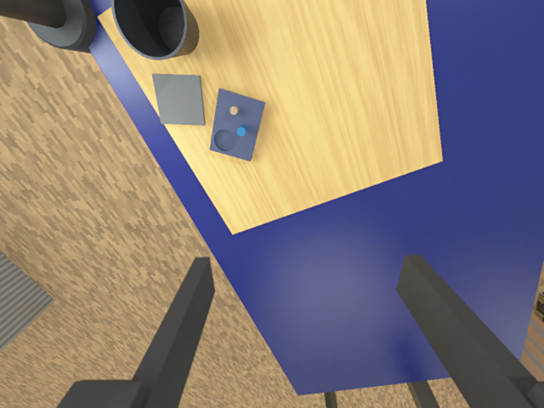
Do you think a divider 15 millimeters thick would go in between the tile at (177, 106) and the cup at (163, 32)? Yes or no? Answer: Yes.
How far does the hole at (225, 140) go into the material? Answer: 7 millimeters.
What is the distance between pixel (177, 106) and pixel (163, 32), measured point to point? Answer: 97 millimeters.
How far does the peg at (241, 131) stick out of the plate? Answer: 32 millimeters.
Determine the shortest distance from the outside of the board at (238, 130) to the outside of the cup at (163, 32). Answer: 58 millimeters.
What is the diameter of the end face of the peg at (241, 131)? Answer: 13 millimeters.
